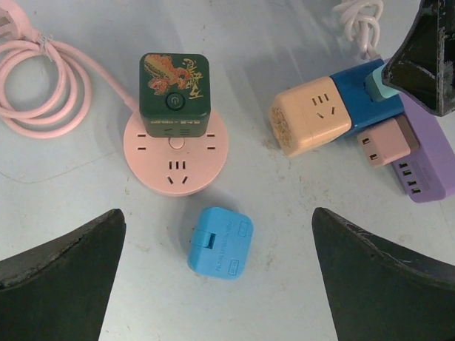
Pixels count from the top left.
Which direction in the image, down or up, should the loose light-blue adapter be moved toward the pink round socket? up
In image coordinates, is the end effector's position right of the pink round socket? yes
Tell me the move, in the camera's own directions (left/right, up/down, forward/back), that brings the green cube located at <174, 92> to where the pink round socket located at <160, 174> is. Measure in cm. left by 2.1 cm / down by 6.4 cm / forward by 4.8 cm
